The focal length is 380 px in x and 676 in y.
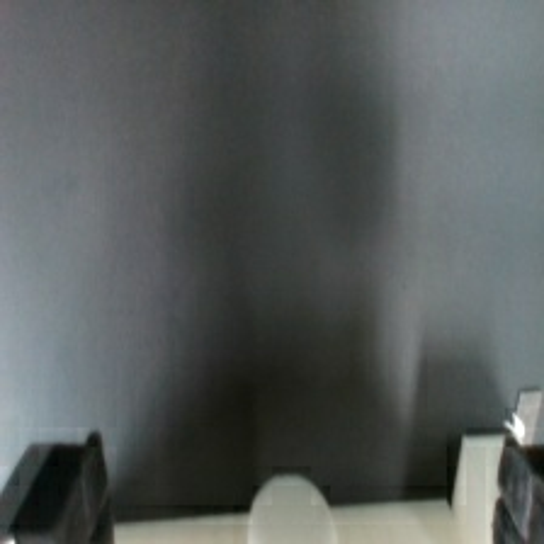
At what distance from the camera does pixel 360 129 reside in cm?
9.8

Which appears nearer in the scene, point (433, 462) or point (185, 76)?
point (185, 76)

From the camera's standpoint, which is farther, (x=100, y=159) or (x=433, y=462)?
(x=433, y=462)

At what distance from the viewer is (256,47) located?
9.1 cm

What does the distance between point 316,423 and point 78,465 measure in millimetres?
68

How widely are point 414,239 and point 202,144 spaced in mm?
60

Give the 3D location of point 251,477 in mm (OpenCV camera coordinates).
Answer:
(-8, 37, 120)

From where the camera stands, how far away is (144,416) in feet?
0.361

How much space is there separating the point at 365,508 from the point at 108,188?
9.6cm

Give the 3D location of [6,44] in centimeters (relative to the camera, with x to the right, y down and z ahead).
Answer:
(-6.0, -2.8, 8.5)

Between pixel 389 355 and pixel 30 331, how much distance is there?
0.327ft

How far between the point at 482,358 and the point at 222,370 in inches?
3.15

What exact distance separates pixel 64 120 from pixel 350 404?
8.9 centimetres

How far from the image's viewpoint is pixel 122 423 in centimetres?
11.0

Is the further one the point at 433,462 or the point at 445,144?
the point at 433,462

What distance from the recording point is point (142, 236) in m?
0.098

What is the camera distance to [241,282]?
0.342 feet

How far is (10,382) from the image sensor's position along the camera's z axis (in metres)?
0.103

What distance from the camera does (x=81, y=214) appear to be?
0.312 ft

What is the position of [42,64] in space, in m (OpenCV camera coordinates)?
(-0.052, -0.026, 0.086)

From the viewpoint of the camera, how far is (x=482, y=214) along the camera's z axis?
10.8 cm
